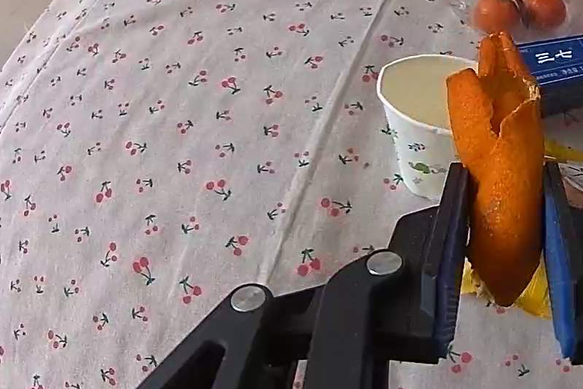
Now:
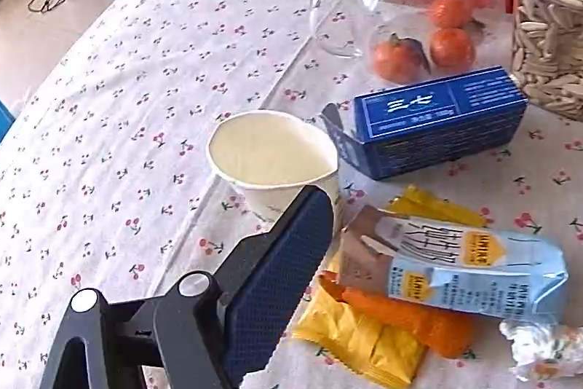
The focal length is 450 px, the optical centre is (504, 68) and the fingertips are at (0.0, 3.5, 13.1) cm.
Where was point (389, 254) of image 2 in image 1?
out of view
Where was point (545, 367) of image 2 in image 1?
out of view
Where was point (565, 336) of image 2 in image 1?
out of view
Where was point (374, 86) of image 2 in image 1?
[472, 38]
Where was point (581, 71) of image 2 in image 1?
out of view
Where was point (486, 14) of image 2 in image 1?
out of view
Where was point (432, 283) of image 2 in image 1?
out of view
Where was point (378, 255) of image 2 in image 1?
[582, 192]
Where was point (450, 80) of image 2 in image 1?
[580, 38]
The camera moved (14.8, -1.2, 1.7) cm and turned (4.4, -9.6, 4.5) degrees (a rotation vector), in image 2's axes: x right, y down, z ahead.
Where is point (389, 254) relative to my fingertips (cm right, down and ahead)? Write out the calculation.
Same point in image 1: out of view, so can't triangulate
Depth by eye ~ 20.3 cm
Right of the camera ~ -5.7 cm
Down from the camera ~ 9.2 cm
From the fingertips = (right, down, depth) - fingertips = (-5.7, 9.2, 20.3) - (0.0, 3.5, 13.1) = (-5.7, 5.7, 7.2) cm
Between the fingers? no
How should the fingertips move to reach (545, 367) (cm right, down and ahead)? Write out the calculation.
Same point in image 1: out of view, so can't triangulate
Depth by eye ~ 19.6 cm
Right of the camera ~ 2.2 cm
Down from the camera ~ 15.6 cm
From the fingertips = (right, down, depth) - fingertips = (2.2, 15.6, 19.6) - (0.0, 3.5, 13.1) = (2.2, 12.1, 6.5) cm
Between the fingers? no
